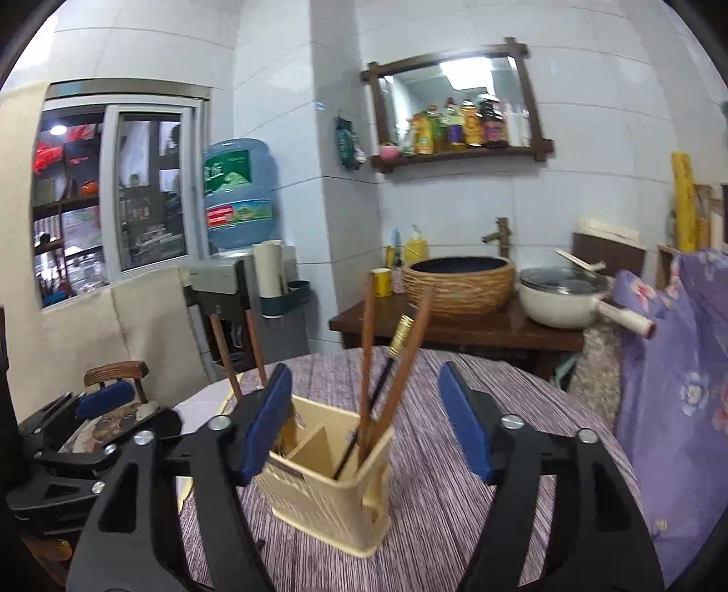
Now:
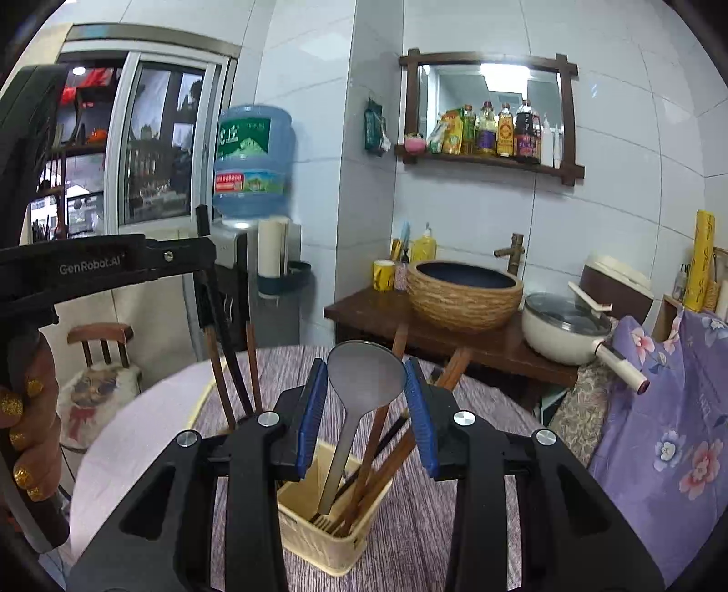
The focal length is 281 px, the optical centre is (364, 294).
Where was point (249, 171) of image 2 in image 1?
[237, 202]
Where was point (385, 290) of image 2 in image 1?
[385, 296]
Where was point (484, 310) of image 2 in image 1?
[480, 293]
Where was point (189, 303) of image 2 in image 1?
[198, 338]
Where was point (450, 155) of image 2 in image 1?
[424, 156]
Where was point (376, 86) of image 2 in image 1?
[343, 104]
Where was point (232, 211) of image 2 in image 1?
[228, 243]
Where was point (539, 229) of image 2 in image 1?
[521, 208]
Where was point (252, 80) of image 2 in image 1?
[227, 118]
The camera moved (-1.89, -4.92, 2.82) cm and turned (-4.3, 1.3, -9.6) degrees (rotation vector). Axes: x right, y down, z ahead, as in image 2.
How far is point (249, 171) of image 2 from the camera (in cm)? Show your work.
Same point in image 1: (237, 202)
Lens distortion: too large to triangulate
Depth by eye ≈ 74.2 cm
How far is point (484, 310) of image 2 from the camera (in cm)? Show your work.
Same point in image 1: (480, 293)
Lens distortion: too large to triangulate
Depth by eye ≈ 69.6 cm
